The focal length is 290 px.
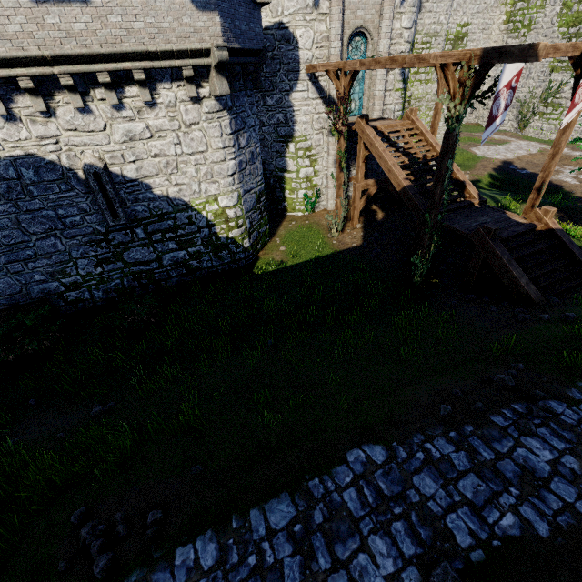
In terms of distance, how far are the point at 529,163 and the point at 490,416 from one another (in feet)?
88.8

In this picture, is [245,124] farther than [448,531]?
Yes

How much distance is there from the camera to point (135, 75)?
9.02 metres

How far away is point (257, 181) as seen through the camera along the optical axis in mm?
14141

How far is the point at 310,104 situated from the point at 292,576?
18.3m

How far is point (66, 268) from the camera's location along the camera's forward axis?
37.8 feet

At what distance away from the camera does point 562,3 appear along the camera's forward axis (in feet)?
83.5

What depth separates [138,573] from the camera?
4043 millimetres

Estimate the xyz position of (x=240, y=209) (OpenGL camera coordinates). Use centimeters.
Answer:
(-230, 370, -1323)

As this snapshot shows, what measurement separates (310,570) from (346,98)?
15.0 metres

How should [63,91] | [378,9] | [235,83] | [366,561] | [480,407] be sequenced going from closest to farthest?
[366,561]
[480,407]
[63,91]
[235,83]
[378,9]

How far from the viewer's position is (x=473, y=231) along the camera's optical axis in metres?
10.4

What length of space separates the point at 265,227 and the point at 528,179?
1967 cm

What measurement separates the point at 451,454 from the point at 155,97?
41.3 feet

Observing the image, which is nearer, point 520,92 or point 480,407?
point 480,407

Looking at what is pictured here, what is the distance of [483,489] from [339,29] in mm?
18157

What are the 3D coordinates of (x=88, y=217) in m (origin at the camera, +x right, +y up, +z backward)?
(-7.56, 2.74, -10.88)

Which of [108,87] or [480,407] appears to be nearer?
[480,407]

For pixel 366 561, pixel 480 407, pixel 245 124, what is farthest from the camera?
pixel 245 124

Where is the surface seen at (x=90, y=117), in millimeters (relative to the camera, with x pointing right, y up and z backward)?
(-6481, 5600, -9406)

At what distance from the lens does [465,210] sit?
12.5 meters

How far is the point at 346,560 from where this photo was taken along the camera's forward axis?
3.69 metres

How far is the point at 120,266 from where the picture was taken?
12.3m
